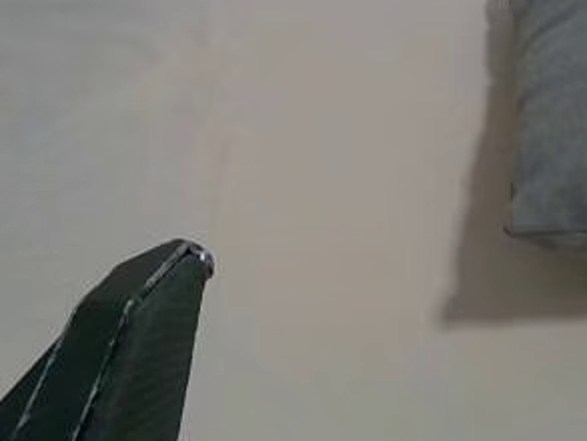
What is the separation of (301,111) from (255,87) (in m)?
0.045

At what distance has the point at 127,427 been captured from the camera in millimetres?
83

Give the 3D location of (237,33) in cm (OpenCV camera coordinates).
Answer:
(-4.2, -13.9, 61.1)

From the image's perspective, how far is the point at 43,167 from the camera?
1.791 ft

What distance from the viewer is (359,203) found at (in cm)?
46.9

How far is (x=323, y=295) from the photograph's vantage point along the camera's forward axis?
0.430m

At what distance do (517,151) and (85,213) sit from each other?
0.893 ft

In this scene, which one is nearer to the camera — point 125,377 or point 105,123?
point 125,377

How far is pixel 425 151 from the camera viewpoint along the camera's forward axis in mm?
487

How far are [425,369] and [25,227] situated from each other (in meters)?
0.261

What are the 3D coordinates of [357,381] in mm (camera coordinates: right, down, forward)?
(31, 77, 395)

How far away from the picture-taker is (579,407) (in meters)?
0.366

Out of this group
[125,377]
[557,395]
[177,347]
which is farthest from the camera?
[557,395]

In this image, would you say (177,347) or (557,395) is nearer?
(177,347)

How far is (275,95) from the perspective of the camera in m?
0.551

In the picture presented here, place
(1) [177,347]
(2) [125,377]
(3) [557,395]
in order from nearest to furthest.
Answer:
(2) [125,377] < (1) [177,347] < (3) [557,395]

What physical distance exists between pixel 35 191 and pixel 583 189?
34.9 cm

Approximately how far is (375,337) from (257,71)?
240 mm

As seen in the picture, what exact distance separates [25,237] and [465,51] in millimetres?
305

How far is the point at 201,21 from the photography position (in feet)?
2.070

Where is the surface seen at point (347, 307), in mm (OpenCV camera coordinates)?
(28, 44, 423)

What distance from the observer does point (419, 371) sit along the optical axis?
39.2 centimetres

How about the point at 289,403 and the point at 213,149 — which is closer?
the point at 289,403
